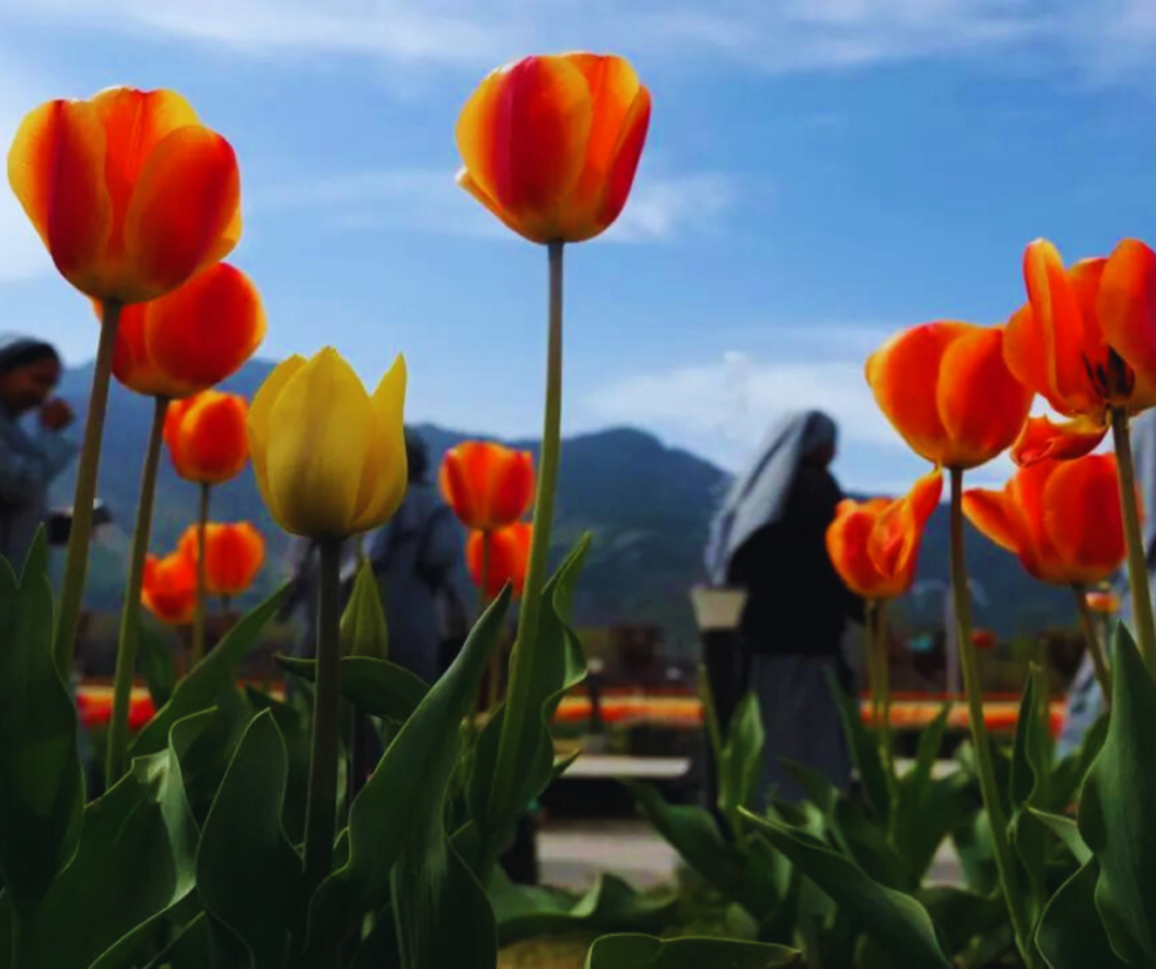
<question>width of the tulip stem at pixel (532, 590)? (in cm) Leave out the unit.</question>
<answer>0.6</answer>
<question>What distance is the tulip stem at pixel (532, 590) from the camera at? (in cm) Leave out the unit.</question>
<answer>83.6</answer>
